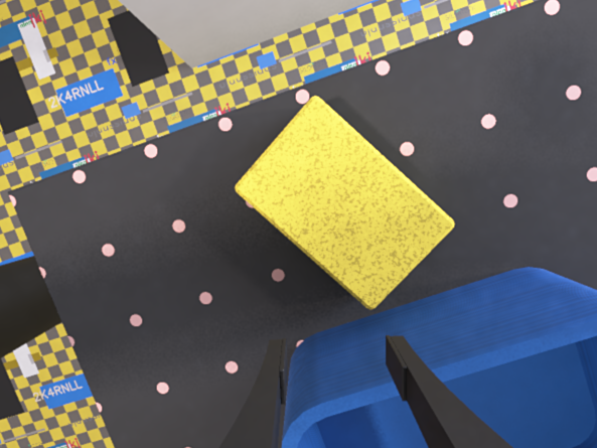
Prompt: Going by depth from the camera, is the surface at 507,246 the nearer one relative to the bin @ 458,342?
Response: no

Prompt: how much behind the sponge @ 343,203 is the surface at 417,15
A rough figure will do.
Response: 67 centimeters

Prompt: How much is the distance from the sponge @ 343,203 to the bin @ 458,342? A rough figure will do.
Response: 8 centimeters

